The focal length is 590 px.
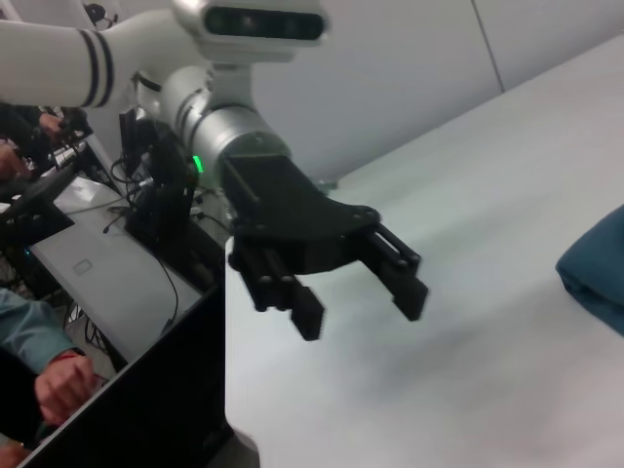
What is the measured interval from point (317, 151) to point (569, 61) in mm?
355

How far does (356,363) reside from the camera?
0.414 meters

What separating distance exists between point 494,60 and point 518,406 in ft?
2.004

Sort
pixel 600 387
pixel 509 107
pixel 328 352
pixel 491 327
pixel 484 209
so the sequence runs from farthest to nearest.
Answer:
1. pixel 509 107
2. pixel 484 209
3. pixel 328 352
4. pixel 491 327
5. pixel 600 387

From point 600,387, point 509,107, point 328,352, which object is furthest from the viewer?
point 509,107

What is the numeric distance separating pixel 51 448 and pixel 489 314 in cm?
44.7

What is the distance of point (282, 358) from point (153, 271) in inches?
56.90

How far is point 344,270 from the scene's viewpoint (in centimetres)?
55.2

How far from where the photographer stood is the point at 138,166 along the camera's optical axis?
166.1 cm

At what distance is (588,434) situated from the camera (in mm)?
280

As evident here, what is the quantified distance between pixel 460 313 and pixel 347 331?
0.091 meters

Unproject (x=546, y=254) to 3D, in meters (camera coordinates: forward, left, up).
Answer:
(0.424, -0.163, -0.014)

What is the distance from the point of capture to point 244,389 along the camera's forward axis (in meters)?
0.452

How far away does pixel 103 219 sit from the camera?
1.769 metres

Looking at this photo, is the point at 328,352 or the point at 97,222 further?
the point at 97,222

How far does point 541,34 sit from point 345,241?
62.9 cm

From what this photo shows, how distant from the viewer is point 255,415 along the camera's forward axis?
1.362 feet

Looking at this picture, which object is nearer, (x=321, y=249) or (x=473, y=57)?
(x=321, y=249)

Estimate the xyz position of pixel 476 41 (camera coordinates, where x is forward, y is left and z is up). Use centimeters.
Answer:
(79.8, -21.3, 26.1)

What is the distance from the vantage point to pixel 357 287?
0.514 m

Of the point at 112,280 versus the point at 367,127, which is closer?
the point at 367,127

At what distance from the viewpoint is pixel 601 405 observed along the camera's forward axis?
291mm

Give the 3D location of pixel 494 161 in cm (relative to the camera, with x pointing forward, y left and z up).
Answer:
(61.6, -18.4, 7.7)
